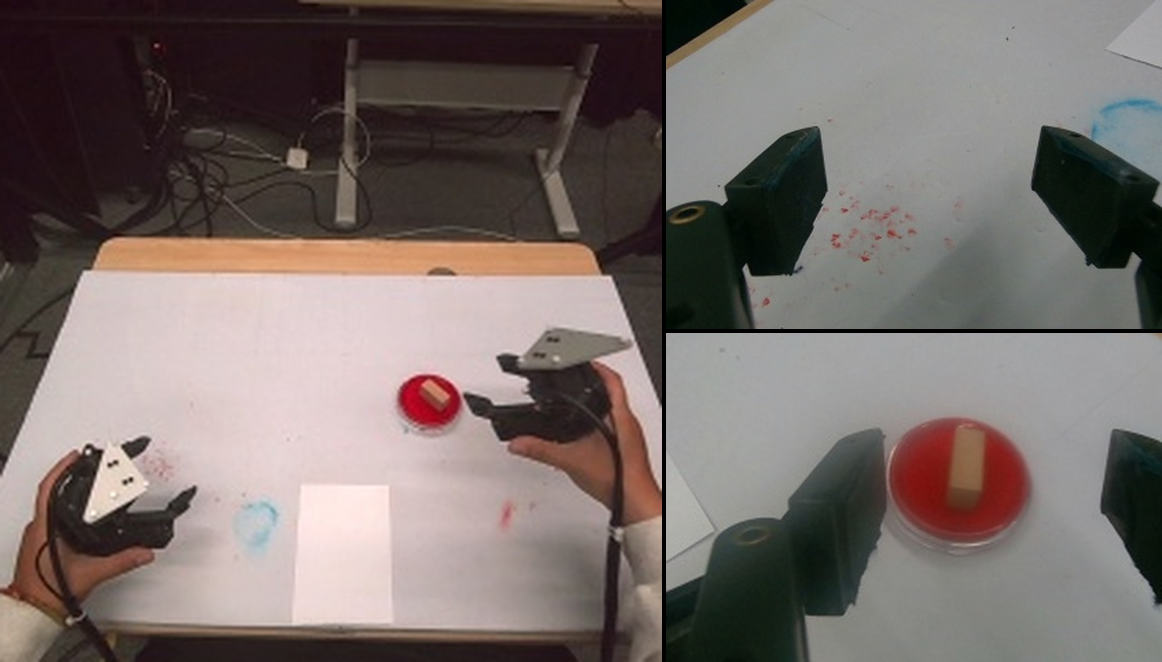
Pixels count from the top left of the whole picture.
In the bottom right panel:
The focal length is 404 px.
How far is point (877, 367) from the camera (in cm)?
27.4
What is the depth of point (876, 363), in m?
0.28
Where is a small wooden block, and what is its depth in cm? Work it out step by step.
Pixel: (966, 468)
Edge pixels: (964, 509), (968, 424)
Span in pixels = sqrt((968 - 964)^2 + (509 - 424)^2) = 85 px
Physical span ≈ 4.3 cm
Depth = focal length * physical span / span in pixels = 404 * 4.3 / 85 = 20.4 cm
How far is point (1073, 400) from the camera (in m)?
0.28
